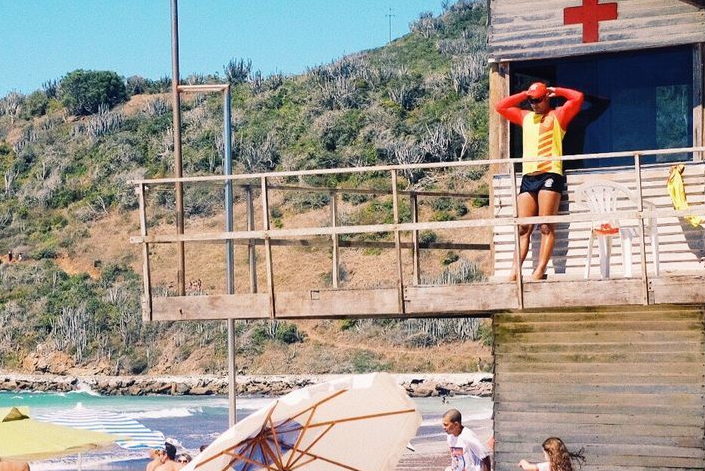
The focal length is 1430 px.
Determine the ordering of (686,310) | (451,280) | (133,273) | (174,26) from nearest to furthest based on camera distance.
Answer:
1. (686,310)
2. (174,26)
3. (451,280)
4. (133,273)

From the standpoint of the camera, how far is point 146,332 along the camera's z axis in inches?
2599

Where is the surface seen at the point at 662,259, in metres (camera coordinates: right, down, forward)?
(2.67, 0.21, 12.34)

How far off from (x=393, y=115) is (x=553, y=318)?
193ft

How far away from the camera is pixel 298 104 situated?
255 feet

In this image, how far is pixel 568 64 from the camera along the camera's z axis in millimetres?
13185

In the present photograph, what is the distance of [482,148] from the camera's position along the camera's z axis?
63892mm

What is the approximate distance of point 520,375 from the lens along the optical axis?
42.3 feet

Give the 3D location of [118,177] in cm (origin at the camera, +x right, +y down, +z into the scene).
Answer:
(-1246, -309, 7612)

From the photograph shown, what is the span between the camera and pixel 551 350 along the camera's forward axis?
1280 centimetres

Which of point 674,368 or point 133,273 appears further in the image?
point 133,273

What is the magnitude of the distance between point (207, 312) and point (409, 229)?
2.19 meters

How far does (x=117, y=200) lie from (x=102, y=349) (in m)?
11.3

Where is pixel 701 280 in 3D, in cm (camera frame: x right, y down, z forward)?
(272, 35, 1118)

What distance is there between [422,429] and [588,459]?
1241 inches

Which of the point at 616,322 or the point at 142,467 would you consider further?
the point at 142,467

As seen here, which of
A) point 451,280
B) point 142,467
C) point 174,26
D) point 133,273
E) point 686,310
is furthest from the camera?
point 133,273

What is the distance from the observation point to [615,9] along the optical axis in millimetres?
12852

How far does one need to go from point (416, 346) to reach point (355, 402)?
50441 millimetres

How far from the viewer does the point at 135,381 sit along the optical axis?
2448 inches

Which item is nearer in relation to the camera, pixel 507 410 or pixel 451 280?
pixel 507 410

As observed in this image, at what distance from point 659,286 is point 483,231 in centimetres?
5232

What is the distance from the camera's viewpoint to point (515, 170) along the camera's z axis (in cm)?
1384
